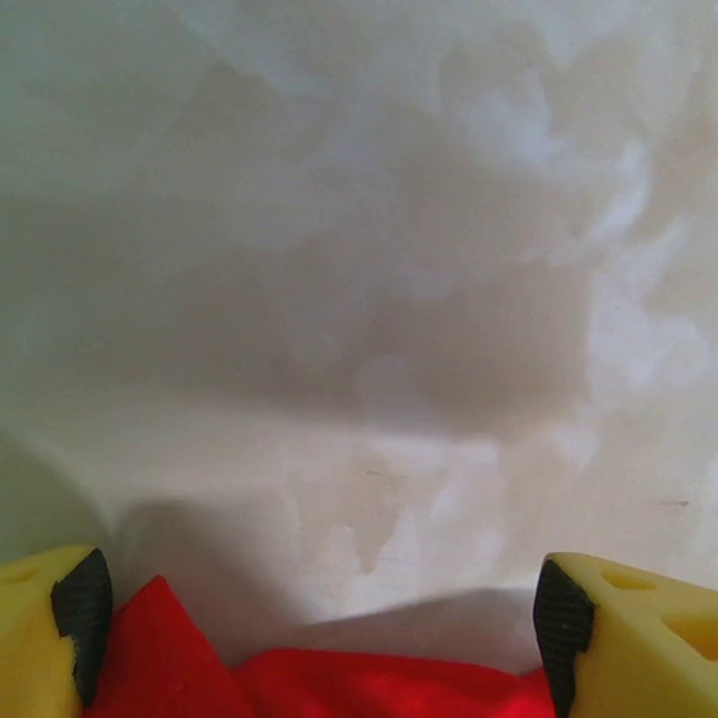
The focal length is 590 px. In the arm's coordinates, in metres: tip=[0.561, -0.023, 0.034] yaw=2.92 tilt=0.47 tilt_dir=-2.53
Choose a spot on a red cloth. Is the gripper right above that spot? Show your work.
Red cloth: at (163, 672)
Spot straight below the gripper: (298, 544)
Error right in the image ≈ -0.026 m
Error up in the image ≈ -0.009 m
Image right, in the arm's axes = (cos(yaw), sin(yaw)) = (cos(2.92), sin(2.92)) = (-0.976, 0.220)
Image up, in the arm's axes = (-sin(yaw), cos(yaw)) = (-0.220, -0.976)
Move = error right × image right + error up × image up = -0.026 × (-0.976, 0.220) + (-0.009) × (-0.220, -0.976) = (0.027, 0.003) m
New position = tip + move = (0.561, -0.023) + (0.027, 0.003) = (0.588, -0.020) m
Distance to move = √(0.027² + 0.003²) = 0.027 m
Lined up (within 0.02 m)? 0.027 ≥ 0.02, so no
